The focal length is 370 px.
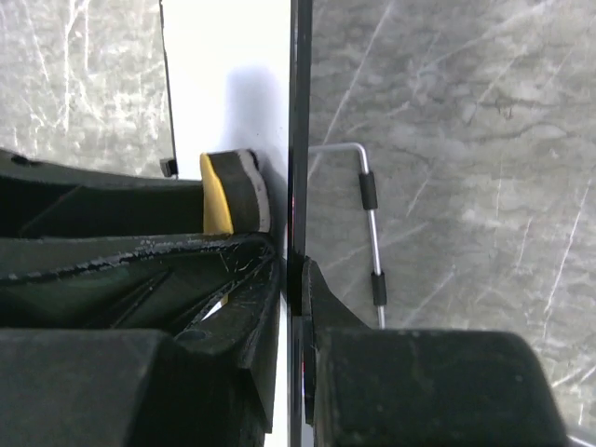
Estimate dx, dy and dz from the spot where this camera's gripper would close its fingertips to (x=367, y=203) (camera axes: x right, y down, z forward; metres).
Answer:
(0.050, -0.032, 0.115)

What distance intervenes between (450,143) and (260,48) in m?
0.14

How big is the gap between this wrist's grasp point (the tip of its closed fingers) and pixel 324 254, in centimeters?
15.2

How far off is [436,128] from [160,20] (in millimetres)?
234

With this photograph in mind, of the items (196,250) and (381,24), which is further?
(381,24)

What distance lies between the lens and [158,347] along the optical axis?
1.32 inches

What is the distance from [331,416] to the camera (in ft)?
0.10

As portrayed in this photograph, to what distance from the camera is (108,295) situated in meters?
0.11

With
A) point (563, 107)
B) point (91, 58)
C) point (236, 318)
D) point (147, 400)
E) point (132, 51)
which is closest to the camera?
point (147, 400)

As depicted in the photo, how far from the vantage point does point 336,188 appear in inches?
10.76

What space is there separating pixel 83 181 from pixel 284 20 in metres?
0.09

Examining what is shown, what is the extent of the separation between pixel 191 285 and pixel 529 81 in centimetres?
20.0

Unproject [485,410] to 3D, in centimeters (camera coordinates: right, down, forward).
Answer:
(1.5, 1.5, 3.0)

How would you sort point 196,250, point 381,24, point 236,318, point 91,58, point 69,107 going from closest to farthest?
point 236,318 < point 196,250 < point 381,24 < point 91,58 < point 69,107

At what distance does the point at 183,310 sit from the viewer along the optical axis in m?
0.13

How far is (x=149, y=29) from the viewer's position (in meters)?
0.30

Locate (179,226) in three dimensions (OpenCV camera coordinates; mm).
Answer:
(-50, 2, 146)

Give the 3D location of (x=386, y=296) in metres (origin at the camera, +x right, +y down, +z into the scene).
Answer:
(0.063, 0.058, 0.285)

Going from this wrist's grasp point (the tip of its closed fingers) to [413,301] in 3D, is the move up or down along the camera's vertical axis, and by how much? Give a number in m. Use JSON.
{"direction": "down", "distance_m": 0.042}

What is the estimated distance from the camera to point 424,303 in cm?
27.3

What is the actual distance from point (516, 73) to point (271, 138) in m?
0.15

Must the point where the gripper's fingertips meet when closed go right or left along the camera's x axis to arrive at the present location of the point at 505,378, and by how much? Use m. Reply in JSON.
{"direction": "right", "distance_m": 0.023}

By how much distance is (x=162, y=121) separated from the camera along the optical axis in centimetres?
33.3

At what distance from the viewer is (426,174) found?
0.24 m

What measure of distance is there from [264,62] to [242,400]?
109 mm

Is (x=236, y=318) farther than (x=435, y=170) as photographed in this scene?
No

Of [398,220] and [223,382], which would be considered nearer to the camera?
[223,382]
